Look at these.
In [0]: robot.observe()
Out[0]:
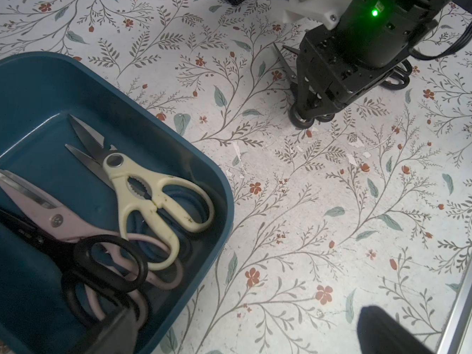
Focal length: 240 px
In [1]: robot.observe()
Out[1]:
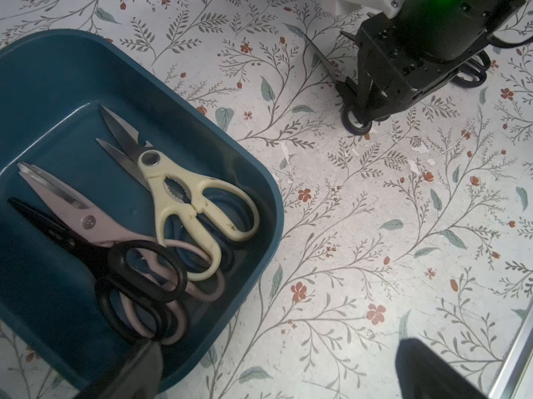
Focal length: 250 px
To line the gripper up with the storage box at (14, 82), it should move 20.4 cm left and 8.2 cm up.
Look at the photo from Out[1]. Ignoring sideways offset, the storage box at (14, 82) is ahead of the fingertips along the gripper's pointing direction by 15.4 cm.
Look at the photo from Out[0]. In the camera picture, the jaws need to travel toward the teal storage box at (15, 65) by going up.
